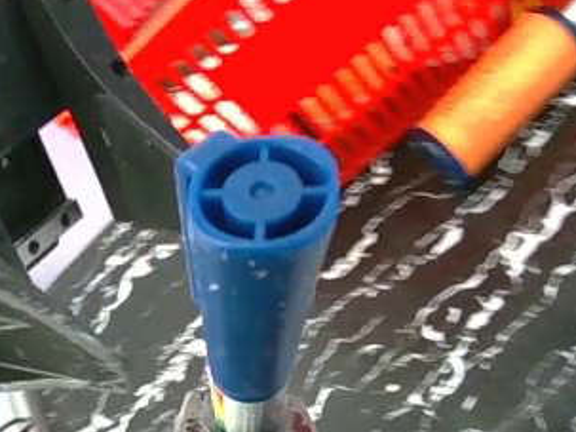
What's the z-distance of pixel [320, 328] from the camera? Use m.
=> It's about 0.593 meters away.
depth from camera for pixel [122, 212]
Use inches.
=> Estimated at 12.2 inches.
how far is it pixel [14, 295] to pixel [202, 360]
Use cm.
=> The distance is about 43.6 centimeters.
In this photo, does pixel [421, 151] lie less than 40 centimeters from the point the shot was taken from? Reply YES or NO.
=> NO
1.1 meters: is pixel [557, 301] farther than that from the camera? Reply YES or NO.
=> NO
